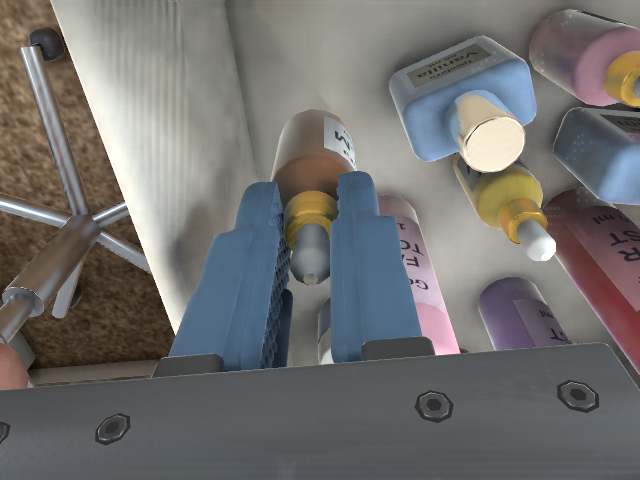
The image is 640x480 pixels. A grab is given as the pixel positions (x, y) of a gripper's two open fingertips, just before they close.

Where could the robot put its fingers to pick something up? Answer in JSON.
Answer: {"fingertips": [[390, 136], [552, 72]]}

